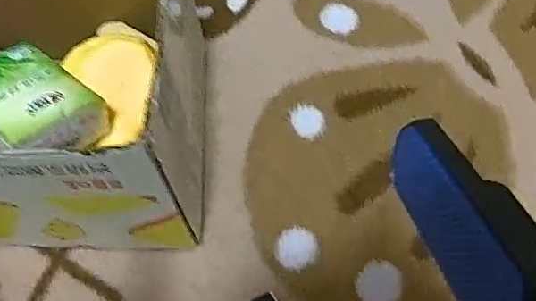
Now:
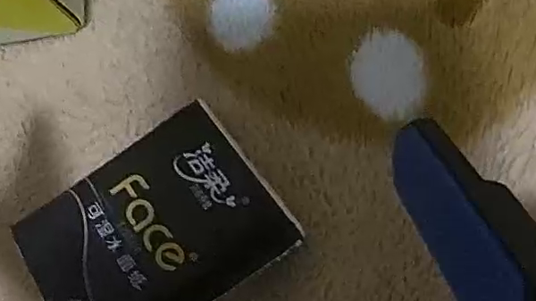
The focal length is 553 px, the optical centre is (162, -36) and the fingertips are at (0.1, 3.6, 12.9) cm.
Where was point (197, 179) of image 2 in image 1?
out of view
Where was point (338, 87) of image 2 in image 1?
[348, 291]
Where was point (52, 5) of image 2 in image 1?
[187, 233]
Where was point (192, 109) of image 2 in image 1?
[265, 296]
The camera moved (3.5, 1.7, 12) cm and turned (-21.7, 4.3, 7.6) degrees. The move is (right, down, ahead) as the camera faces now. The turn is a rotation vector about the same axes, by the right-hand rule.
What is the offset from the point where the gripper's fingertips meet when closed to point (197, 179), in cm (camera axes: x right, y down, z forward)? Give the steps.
Match in image 1: out of view, so can't triangulate
Depth by eye ≈ 12.7 cm
Right of the camera ≈ 0.8 cm
Down from the camera ≈ 5.2 cm
From the fingertips = (right, down, depth) - fingertips = (0.8, 5.2, 12.7) - (0.1, 3.6, 12.9) = (0.7, 1.6, -0.2) cm
Between the fingers? maybe
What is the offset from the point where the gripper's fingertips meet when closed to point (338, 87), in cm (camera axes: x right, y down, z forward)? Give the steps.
Match in image 1: (348, 291)
Lens distortion: too large to triangulate
Depth by eye ≈ 14.7 cm
Right of the camera ≈ 4.9 cm
Down from the camera ≈ 3.5 cm
From the fingertips = (right, down, depth) - fingertips = (4.9, 3.5, 14.7) - (0.1, 3.6, 12.9) = (4.8, -0.1, 1.8) cm
Between the fingers? no
